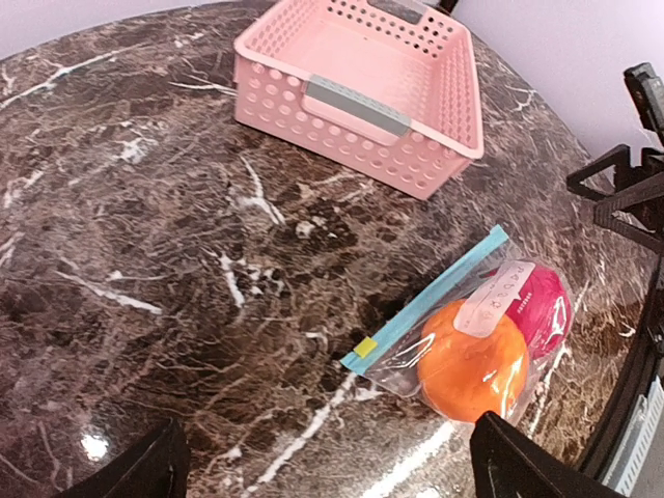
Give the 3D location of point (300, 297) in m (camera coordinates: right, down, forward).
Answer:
(-0.016, 0.033, 0.246)

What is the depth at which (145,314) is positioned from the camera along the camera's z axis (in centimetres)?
20.9

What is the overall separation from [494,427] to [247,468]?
164mm

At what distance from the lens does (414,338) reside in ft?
0.79

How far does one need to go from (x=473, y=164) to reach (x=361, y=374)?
0.28 metres

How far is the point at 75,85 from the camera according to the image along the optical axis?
0.27 m

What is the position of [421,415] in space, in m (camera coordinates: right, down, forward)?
(0.071, 0.119, 0.231)

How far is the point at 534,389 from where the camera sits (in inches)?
10.49

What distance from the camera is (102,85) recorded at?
28.2 cm

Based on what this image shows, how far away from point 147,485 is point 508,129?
1.801 feet

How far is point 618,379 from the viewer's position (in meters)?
0.30

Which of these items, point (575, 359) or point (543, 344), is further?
point (575, 359)

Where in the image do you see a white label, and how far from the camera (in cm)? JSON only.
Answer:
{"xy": [500, 299], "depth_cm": 21.5}

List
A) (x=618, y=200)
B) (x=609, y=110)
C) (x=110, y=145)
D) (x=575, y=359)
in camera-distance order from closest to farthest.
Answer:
(x=618, y=200)
(x=110, y=145)
(x=575, y=359)
(x=609, y=110)

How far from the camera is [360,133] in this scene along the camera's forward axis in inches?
10.49

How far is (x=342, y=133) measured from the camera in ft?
0.90

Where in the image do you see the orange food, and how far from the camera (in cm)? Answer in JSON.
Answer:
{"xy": [472, 365], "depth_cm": 19.8}

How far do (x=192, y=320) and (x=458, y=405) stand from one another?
177mm
